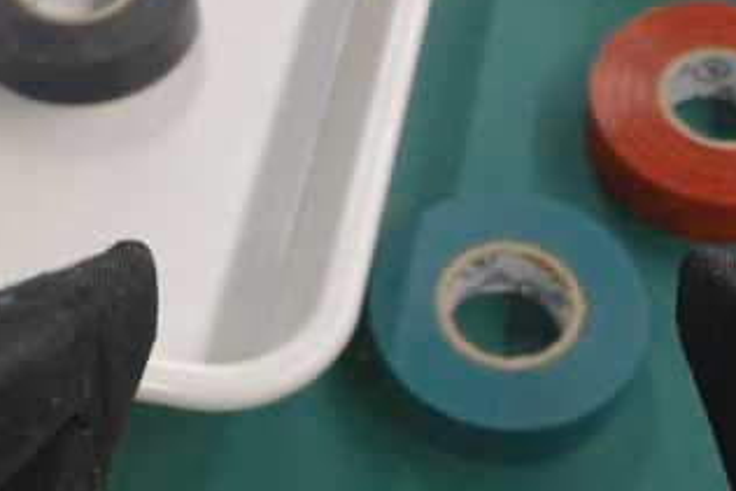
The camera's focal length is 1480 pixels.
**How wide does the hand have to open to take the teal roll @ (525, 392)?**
Probably around 6.8 centimetres.

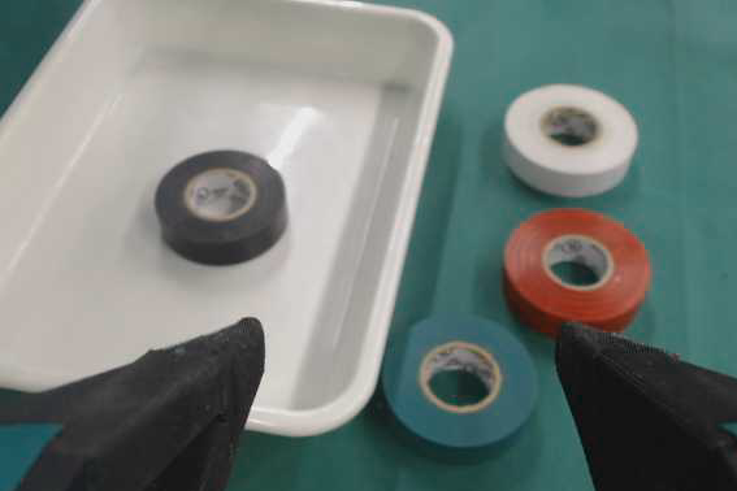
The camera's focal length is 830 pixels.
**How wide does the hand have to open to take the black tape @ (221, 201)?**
Probably around 6.3 centimetres.

